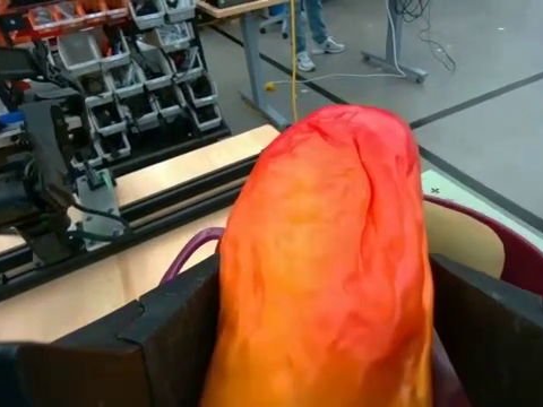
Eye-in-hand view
Q1. How far apart are the jaw tips and the mango near 327,271? Roughly is fine.
A1. About 3 centimeters.

